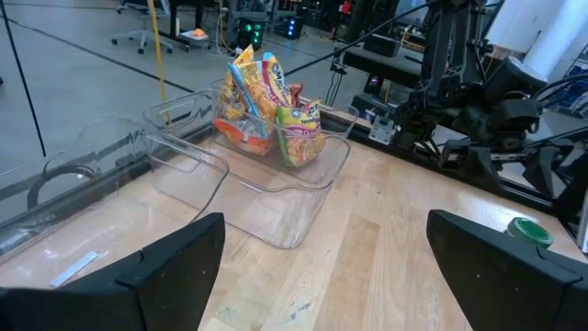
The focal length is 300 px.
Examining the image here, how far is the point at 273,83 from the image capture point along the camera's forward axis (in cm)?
52.9

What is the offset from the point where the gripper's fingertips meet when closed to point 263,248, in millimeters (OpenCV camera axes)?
(-51, 80, 258)

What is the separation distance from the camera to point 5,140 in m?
1.64

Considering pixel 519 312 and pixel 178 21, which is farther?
pixel 178 21

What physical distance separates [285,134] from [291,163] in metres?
0.05

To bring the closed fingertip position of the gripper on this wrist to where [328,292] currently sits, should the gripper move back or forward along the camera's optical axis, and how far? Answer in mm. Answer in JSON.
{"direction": "forward", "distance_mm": 226}

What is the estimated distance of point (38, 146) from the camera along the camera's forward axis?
165.7 centimetres

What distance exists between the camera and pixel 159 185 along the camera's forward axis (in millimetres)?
416

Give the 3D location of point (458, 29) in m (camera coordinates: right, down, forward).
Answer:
(0.307, -0.261, 0.557)

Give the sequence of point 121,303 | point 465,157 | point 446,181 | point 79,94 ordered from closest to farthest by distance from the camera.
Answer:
point 121,303 → point 465,157 → point 446,181 → point 79,94

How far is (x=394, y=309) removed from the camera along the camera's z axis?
0.34 m

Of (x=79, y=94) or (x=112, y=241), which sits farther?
(x=79, y=94)

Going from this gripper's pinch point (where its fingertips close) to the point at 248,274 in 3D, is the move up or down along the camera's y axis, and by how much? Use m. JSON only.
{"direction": "down", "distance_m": 0.100}

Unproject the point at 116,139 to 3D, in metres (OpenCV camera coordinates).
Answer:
(-0.222, -0.035, 0.364)

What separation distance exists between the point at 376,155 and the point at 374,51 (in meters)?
0.57

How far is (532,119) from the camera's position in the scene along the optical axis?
0.44 m

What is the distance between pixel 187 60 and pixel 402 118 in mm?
3559

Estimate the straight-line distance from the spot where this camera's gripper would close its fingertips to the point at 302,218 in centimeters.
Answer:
33.0

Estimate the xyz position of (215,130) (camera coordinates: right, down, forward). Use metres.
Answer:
(-0.148, -0.069, 0.544)

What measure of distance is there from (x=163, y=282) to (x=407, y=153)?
2.269 feet

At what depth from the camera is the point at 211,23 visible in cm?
455.1

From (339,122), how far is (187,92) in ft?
8.10

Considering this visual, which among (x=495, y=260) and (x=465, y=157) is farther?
(x=465, y=157)

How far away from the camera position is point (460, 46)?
54.7 centimetres

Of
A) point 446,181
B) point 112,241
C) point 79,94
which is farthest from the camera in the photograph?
point 79,94

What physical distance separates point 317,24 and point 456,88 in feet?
17.56

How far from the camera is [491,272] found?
0.249 ft
